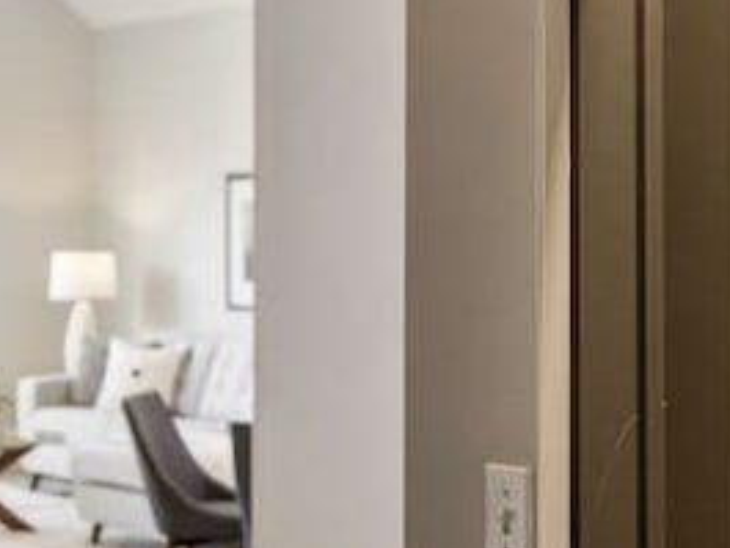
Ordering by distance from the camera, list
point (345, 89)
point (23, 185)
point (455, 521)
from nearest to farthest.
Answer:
1. point (455, 521)
2. point (345, 89)
3. point (23, 185)

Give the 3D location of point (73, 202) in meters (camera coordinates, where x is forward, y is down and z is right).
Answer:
(10.89, -0.44, -1.80)

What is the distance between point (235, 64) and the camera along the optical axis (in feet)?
31.9

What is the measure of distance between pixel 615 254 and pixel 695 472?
0.18 meters

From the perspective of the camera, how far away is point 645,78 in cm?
140

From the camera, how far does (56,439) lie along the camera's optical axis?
986 cm

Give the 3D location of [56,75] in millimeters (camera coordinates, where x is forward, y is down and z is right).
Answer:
(10745, -1203, -1875)

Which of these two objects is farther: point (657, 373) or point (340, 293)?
point (340, 293)

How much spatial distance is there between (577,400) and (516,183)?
0.98 ft

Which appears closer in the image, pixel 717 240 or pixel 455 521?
pixel 717 240

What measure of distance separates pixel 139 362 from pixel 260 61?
5528 millimetres

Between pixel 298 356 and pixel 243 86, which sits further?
pixel 243 86

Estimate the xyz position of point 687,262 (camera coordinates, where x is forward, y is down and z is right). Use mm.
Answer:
(1395, -9, 254)

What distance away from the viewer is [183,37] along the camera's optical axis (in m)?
10.1

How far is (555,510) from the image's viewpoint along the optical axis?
4.96ft

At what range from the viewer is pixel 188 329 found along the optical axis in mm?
10190

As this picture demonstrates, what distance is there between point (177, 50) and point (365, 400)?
6534 mm

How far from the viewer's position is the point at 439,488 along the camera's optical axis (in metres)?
1.79

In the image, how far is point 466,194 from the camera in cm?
176

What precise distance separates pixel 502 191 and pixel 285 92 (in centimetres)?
248

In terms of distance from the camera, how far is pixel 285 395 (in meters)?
4.15

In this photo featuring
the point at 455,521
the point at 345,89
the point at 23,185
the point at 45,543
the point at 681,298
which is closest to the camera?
the point at 681,298

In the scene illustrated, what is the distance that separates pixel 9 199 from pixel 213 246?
1480 mm
